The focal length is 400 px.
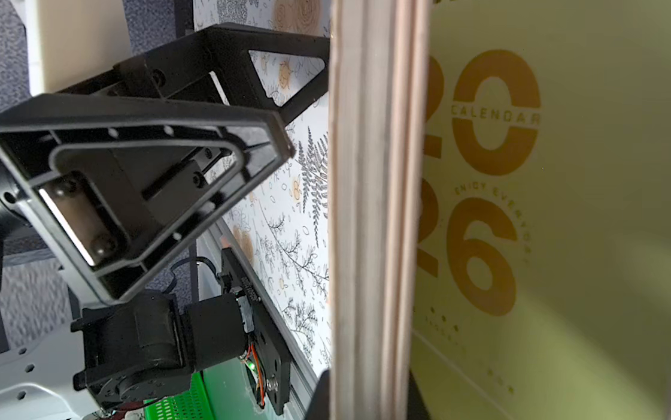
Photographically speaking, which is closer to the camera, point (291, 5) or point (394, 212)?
point (394, 212)

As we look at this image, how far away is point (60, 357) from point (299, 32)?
0.31 m

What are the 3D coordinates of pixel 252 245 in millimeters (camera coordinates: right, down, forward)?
(-81, 31, 420)

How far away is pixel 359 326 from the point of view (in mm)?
66

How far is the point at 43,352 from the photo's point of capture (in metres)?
0.36

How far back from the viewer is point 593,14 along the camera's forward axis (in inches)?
3.85

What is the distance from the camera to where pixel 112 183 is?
5.22 inches

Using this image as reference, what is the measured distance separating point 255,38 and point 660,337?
20.0cm

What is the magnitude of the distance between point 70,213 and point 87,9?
8.7 centimetres

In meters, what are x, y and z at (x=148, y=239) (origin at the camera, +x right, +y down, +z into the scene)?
(-0.061, 0.008, 0.138)

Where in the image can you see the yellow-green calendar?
[588, 185]

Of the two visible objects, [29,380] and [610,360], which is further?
[29,380]

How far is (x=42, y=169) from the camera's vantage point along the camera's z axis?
0.12 m

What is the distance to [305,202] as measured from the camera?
11.47 inches

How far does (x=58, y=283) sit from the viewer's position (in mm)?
661

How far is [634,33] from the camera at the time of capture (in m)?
0.09

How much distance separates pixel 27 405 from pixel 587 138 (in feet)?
1.38

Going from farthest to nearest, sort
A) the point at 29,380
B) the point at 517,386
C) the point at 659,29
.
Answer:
the point at 29,380
the point at 517,386
the point at 659,29
